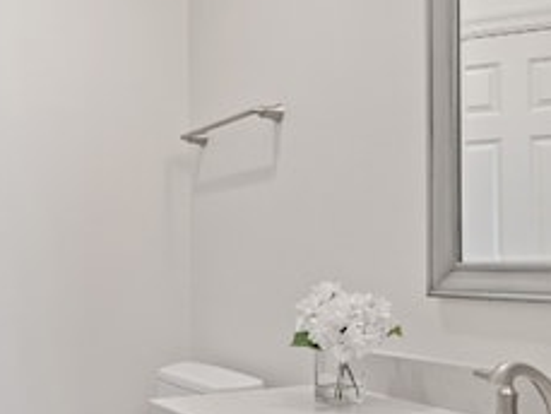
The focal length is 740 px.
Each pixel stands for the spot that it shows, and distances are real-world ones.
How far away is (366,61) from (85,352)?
1.29m

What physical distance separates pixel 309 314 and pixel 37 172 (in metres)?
1.20

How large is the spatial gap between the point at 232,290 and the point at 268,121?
1.79 ft

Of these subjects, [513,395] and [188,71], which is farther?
[188,71]

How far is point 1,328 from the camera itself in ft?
7.32

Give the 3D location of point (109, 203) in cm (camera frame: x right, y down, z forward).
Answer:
(-58, -1, 249)

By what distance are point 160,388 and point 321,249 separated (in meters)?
0.75

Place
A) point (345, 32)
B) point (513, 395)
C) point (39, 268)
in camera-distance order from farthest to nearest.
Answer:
point (39, 268) → point (345, 32) → point (513, 395)

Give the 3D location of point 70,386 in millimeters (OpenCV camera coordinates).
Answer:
(-687, 601, 2349)

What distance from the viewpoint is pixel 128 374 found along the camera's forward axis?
2.46 m

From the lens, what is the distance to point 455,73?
64.7 inches

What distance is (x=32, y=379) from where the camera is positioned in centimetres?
227

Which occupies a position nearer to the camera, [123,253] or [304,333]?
[304,333]

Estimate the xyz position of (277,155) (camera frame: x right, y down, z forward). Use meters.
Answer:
(-0.01, -0.14, 2.19)

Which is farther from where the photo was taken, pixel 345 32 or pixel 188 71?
pixel 188 71

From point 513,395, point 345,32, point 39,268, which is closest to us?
point 513,395

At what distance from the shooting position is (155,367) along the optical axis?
2.52m

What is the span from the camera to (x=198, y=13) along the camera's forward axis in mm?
2662

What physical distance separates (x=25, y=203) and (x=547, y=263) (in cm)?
157

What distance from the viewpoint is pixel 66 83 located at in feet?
8.00

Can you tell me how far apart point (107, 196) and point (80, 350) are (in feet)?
1.76

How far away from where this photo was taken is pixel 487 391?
59.0 inches

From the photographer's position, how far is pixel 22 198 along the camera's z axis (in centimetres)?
231
